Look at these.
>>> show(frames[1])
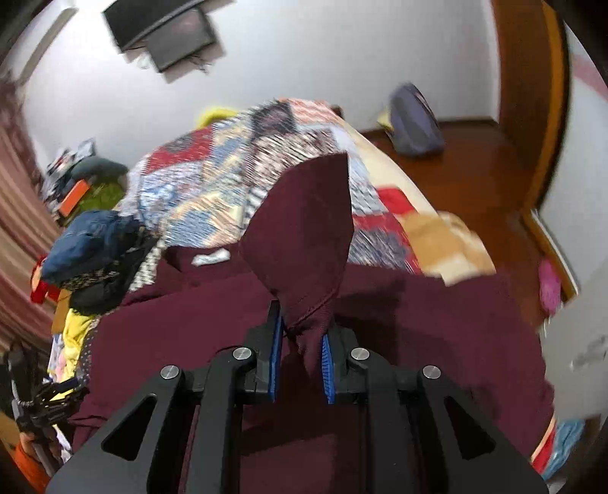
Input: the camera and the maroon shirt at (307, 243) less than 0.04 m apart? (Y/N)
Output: N
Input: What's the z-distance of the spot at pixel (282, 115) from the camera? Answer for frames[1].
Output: 0.641 m
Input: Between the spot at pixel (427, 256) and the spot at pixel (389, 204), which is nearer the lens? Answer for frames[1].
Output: The spot at pixel (427, 256)
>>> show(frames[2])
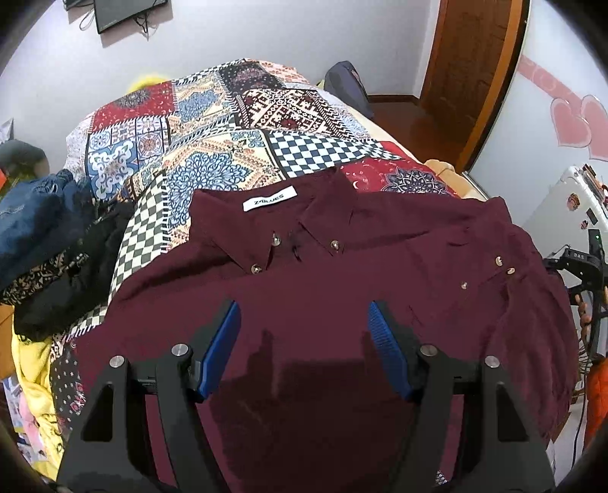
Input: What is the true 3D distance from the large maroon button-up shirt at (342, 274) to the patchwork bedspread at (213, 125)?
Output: 0.418 m
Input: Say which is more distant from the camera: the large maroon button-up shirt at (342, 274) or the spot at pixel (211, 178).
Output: The spot at pixel (211, 178)
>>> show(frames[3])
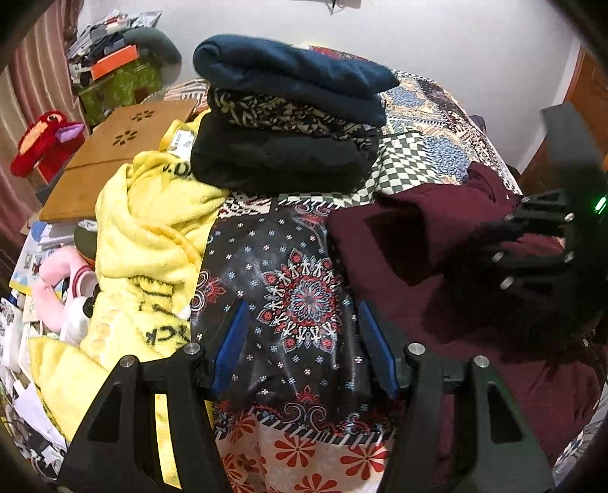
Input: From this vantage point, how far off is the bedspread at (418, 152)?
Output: 0.362 m
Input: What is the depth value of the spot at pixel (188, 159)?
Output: 0.294 m
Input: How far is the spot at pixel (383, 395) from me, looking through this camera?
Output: 0.152 m
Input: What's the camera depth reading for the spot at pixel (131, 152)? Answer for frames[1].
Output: 1.383 m
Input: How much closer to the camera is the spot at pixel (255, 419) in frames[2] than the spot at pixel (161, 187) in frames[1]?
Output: 0.503 m
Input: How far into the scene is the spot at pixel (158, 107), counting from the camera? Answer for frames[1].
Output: 1.175 m
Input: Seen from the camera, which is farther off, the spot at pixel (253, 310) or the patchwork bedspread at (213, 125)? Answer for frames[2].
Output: The patchwork bedspread at (213, 125)
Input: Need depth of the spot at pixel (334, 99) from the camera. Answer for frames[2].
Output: 0.547 m
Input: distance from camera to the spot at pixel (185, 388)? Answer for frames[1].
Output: 0.060 m
